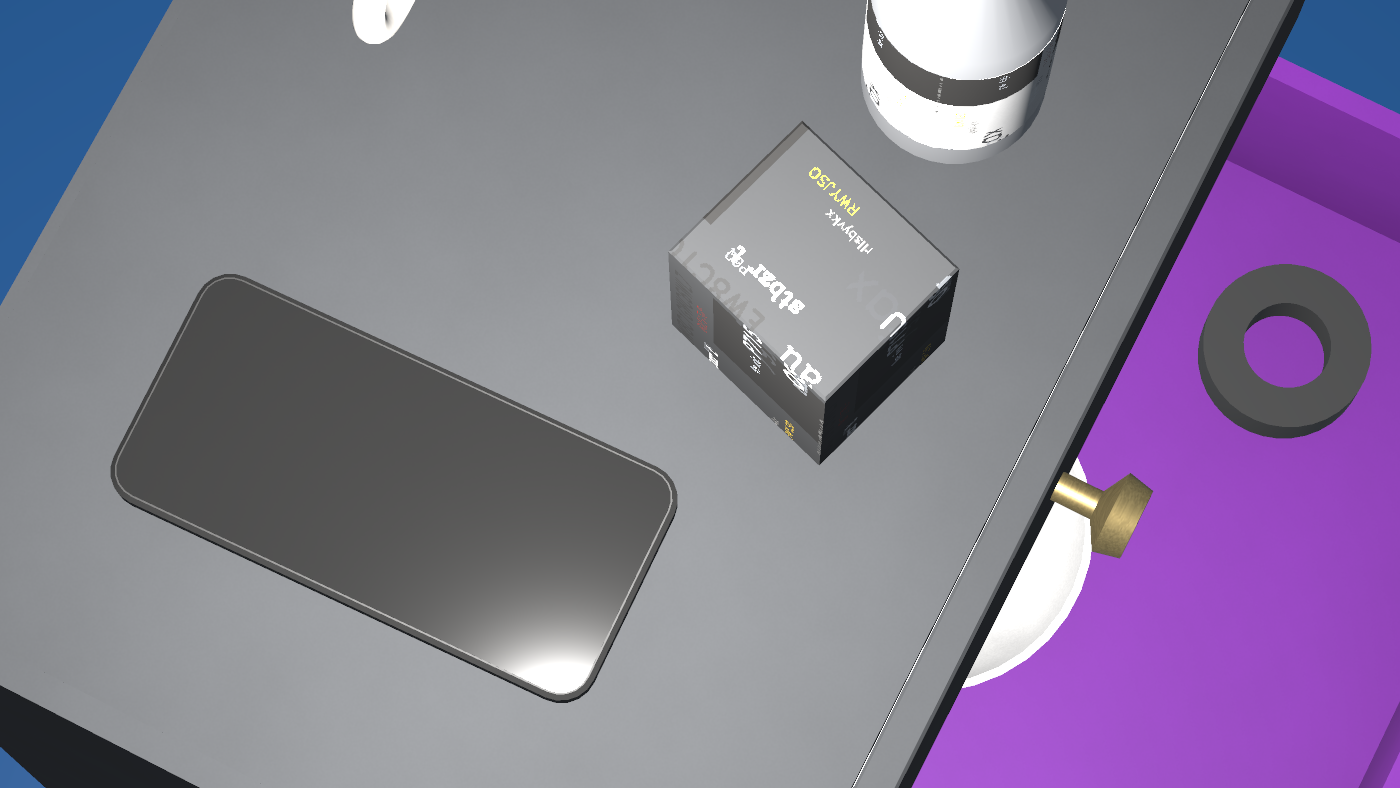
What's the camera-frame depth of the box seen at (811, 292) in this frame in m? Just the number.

1.21

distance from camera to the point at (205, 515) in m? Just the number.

1.27

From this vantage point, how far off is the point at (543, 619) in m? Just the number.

1.26

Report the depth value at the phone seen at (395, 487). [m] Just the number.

1.27

